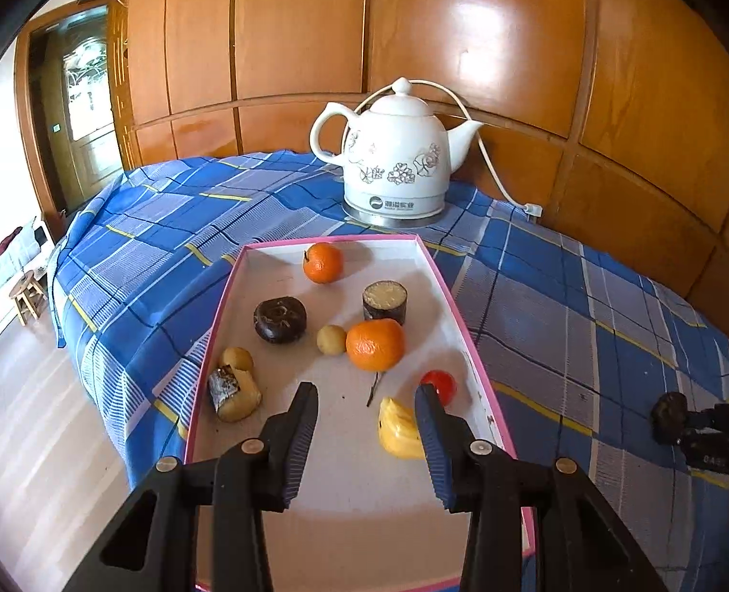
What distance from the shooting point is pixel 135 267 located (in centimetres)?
31.2

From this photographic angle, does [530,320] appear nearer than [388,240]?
Yes

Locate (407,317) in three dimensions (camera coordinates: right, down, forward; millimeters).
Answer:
(37, 18, 252)

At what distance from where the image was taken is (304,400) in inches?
4.02

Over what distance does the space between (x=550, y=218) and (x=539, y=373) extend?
1.192 feet

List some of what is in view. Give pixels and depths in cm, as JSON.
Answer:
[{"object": "pink-rimmed tray", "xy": [451, 311], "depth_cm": 22.4}, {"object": "dark wrinkled fruit", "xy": [280, 319], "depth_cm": 21.4}, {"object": "small tan ball", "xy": [331, 338], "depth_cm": 21.4}, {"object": "cut chunk", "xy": [233, 396], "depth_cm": 15.6}, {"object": "yellow wedge", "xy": [397, 430], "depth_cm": 14.9}, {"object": "dark stub", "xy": [385, 301], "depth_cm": 23.0}]

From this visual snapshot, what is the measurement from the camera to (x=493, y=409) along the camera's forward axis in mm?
160

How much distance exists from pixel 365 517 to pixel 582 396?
0.673ft

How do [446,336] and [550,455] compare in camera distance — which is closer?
[550,455]

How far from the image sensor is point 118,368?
19.3 centimetres

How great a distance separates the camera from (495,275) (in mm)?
306

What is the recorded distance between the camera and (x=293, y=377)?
20.3cm

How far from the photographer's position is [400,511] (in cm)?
13.5

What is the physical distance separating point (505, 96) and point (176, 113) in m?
0.959

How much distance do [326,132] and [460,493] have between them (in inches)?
25.90

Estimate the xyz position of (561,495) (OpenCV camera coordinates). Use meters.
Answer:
(0.050, 0.049, 0.049)

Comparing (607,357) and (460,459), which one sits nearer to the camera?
(460,459)

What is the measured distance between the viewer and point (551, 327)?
0.255 metres
